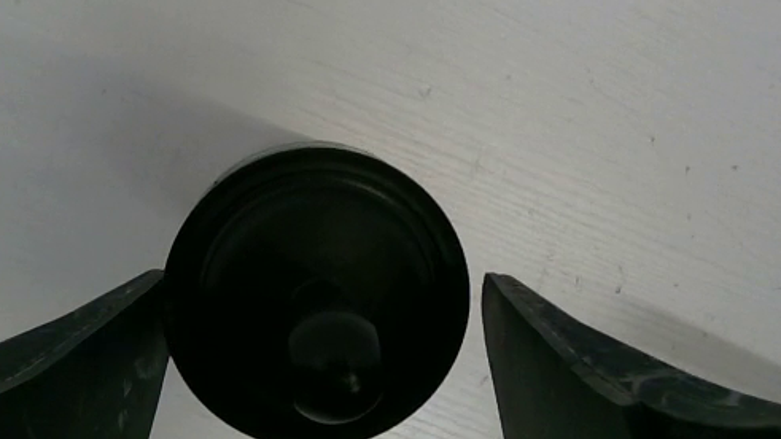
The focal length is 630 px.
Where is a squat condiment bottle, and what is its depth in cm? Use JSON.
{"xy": [306, 355], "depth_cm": 9.3}
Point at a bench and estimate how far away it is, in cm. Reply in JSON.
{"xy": [520, 19], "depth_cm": 23.0}
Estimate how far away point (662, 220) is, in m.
0.24
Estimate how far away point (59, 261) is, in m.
0.22
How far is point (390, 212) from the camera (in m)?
0.12
